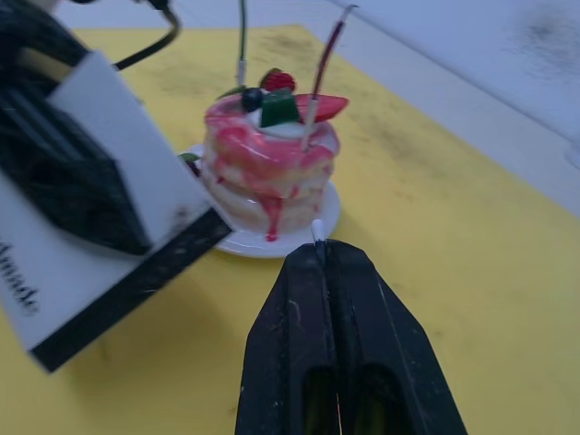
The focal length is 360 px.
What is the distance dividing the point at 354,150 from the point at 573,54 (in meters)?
0.457

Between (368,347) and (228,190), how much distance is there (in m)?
0.168

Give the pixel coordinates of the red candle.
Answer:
(325, 61)

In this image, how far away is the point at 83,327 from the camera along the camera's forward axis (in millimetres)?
122

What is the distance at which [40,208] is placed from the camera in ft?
0.383

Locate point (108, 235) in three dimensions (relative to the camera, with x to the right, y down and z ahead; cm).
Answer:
(-5.9, 0.6, 11.6)

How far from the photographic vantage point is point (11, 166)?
0.115 metres

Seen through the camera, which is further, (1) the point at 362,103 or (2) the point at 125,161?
(1) the point at 362,103

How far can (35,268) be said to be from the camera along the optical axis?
0.126 m

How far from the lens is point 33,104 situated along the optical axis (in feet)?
0.387

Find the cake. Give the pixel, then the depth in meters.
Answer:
(270, 171), 0.201 meters

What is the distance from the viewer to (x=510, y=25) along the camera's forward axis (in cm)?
59.2

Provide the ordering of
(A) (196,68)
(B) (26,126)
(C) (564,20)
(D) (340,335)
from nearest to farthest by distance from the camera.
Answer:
(D) (340,335), (B) (26,126), (A) (196,68), (C) (564,20)

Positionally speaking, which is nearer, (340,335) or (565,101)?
(340,335)

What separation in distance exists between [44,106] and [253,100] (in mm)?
112

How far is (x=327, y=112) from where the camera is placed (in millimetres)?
208

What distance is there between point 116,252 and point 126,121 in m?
0.044

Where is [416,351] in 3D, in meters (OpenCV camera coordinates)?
(0.022, 0.024, 0.062)

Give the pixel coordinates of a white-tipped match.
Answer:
(317, 229)

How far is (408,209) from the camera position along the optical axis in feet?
1.006
